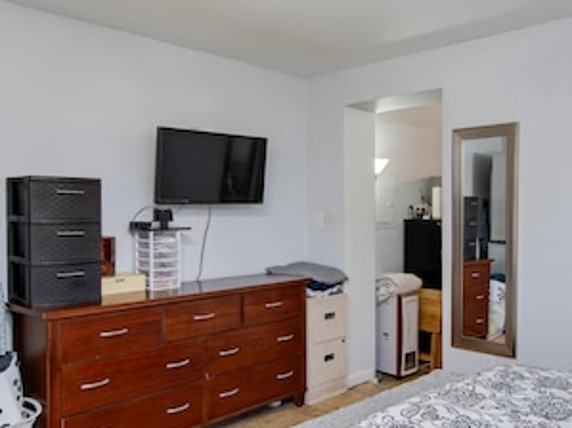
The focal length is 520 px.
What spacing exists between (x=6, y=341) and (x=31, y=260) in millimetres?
493

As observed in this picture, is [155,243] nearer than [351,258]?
Yes

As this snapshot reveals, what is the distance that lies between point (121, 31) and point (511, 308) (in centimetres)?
280

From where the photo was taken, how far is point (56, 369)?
255cm

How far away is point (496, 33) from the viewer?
2896 mm

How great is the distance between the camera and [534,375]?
1.94 m

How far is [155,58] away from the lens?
346 cm

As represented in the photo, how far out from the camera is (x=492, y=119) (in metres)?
2.93

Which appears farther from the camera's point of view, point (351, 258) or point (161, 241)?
point (351, 258)

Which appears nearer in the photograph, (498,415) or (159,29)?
(498,415)

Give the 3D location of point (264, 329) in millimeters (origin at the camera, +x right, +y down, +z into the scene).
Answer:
(-99, 729, 3324)

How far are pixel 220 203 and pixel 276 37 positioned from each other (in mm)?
1095

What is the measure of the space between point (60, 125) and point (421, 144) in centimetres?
343

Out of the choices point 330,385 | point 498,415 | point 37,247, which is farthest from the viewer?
point 330,385

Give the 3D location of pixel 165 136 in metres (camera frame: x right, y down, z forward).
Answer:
(-0.66, -0.45, 3.26)

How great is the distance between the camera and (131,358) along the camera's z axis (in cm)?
278

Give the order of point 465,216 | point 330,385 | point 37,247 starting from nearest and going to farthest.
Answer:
point 37,247
point 465,216
point 330,385

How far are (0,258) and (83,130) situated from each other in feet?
2.63

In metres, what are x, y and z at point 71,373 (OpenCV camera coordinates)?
(-0.94, 0.74, 2.59)

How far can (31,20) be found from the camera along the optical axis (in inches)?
120

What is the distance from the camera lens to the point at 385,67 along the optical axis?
11.6 ft

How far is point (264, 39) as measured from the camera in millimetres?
3253

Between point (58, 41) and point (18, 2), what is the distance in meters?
0.24
